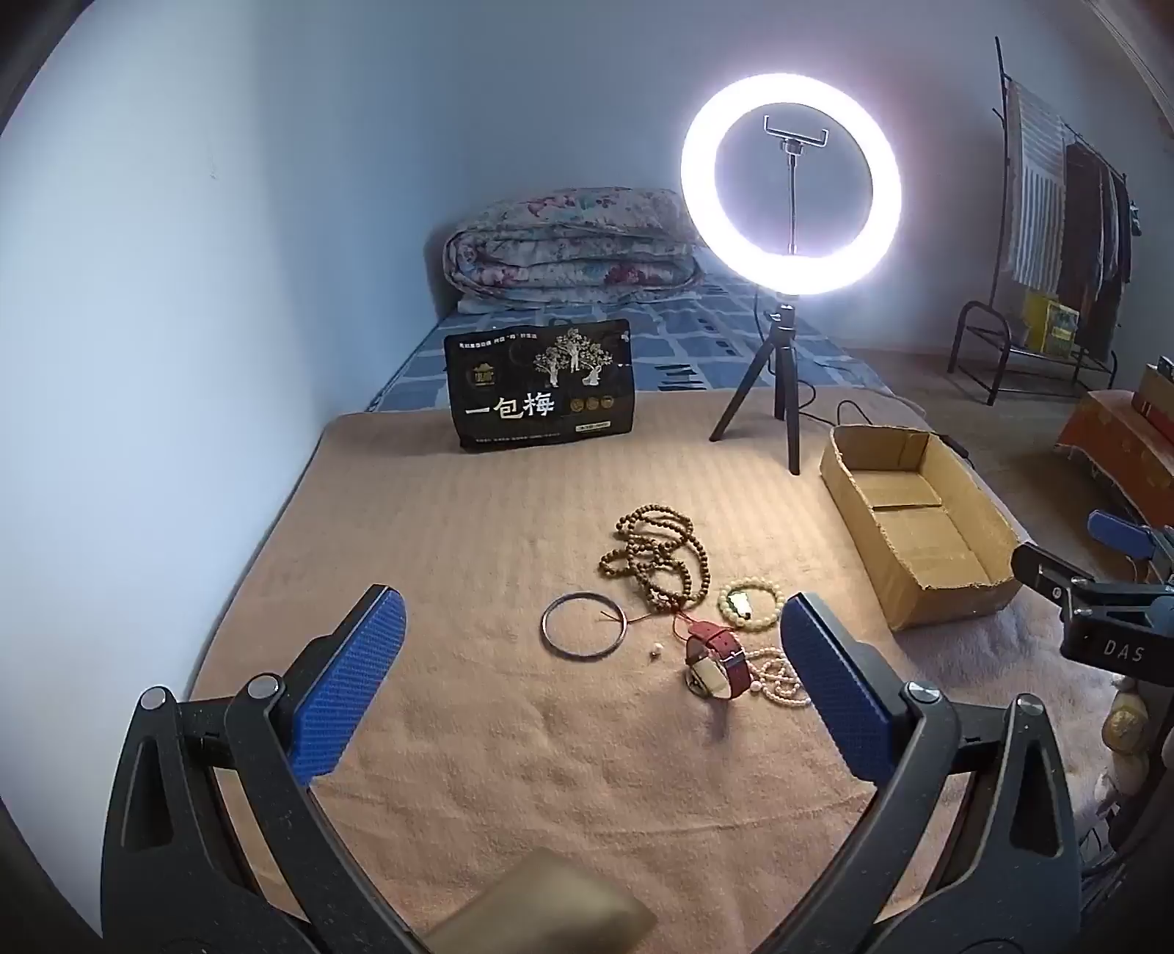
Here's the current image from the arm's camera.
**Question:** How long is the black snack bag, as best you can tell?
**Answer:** 24 cm

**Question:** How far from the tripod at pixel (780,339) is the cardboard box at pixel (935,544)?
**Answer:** 31 cm

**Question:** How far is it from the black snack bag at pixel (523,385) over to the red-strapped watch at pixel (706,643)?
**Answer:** 39 cm

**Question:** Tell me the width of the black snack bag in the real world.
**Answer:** 15 cm

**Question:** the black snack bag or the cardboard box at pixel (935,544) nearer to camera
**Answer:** the cardboard box

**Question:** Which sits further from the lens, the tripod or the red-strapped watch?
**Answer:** the tripod

